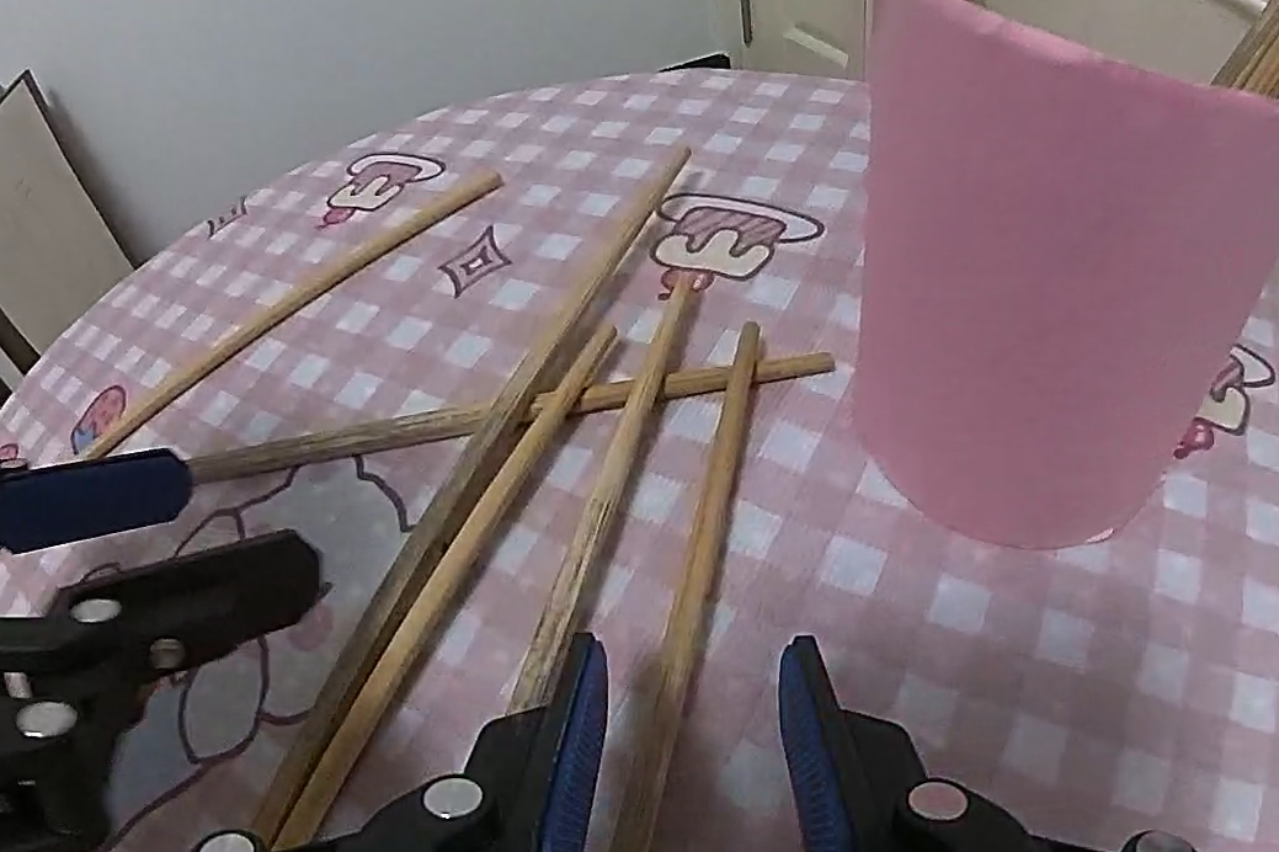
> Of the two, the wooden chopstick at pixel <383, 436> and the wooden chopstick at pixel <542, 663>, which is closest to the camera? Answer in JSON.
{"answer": "wooden chopstick at pixel <542, 663>"}
